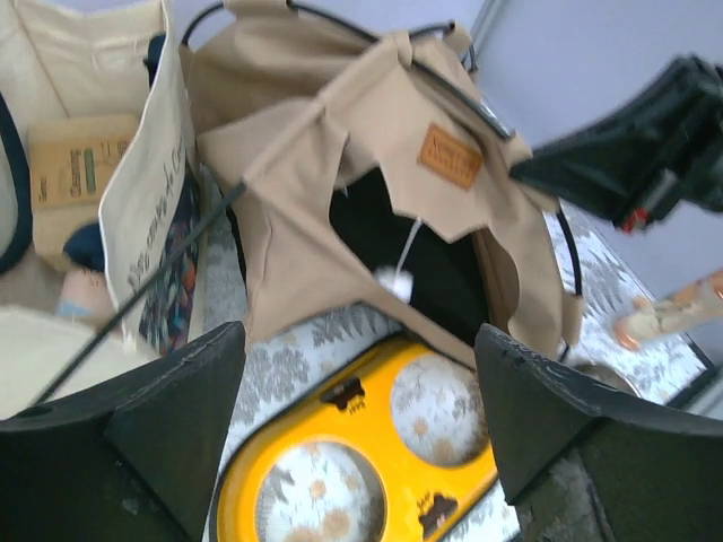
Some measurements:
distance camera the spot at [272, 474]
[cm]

46.8

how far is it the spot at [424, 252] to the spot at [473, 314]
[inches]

3.6

